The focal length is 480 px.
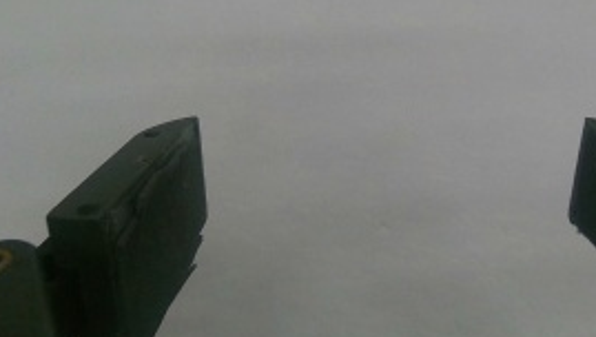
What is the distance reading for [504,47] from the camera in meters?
0.16

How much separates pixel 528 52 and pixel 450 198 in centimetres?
6.8

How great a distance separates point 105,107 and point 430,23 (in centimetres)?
11.3

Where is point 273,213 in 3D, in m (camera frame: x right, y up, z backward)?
(-0.006, -0.012, -0.133)

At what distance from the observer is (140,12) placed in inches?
6.56

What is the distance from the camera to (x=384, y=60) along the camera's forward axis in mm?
159

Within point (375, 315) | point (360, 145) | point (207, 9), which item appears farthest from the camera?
point (207, 9)

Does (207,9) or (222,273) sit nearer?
(222,273)

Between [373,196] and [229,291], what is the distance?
4.6cm

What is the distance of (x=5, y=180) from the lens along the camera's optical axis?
0.14 m

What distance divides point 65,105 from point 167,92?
30 mm

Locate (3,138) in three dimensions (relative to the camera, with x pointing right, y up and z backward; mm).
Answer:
(-84, 9, -143)

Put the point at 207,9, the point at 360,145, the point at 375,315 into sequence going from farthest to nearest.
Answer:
the point at 207,9
the point at 360,145
the point at 375,315

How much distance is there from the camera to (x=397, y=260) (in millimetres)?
127

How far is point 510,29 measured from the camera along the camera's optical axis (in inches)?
6.58

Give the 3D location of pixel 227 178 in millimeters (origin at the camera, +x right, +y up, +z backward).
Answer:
(-19, -3, -138)

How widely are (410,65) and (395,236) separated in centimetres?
6.1

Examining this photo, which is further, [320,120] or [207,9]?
[207,9]

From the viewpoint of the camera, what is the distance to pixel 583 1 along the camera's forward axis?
0.576 feet

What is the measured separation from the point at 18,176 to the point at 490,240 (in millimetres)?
131

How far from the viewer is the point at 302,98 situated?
0.495 ft

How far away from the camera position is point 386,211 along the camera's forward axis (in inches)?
5.24

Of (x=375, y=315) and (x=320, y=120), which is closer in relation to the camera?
(x=375, y=315)
